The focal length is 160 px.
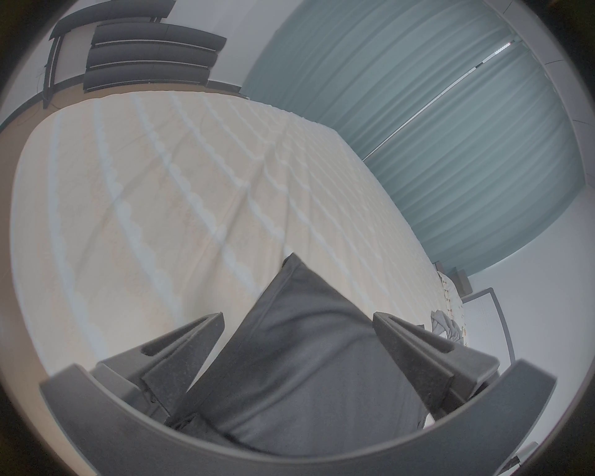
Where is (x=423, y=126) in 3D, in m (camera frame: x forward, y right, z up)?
(0.913, 1.038, 0.912)

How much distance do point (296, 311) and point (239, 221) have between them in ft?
0.421

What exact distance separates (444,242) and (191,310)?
1923 mm

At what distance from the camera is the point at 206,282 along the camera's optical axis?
139mm

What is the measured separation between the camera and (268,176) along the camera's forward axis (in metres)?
0.275

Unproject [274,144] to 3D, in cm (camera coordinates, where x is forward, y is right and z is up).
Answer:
(34.7, -5.2, 22.4)

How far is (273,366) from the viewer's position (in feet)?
0.418

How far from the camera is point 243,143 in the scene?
281 millimetres

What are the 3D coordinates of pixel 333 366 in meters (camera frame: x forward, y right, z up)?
(0.164, 0.046, -0.159)

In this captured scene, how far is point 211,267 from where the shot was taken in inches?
5.85

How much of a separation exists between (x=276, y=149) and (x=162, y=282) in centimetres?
33.9

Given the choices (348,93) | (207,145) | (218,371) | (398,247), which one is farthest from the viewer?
(348,93)

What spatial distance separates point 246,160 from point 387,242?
1.641 ft

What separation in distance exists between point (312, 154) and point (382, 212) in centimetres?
40.9

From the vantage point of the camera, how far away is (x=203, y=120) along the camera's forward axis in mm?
240

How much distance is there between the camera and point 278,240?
21.8cm

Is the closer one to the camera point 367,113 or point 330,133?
point 330,133

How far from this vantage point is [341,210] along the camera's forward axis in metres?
0.387

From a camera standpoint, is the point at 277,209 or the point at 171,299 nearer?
the point at 171,299

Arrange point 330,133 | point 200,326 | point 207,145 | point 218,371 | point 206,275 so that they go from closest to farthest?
point 200,326
point 218,371
point 206,275
point 207,145
point 330,133

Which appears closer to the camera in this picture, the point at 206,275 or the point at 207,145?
the point at 206,275

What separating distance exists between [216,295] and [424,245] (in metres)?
1.830

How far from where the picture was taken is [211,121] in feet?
0.833
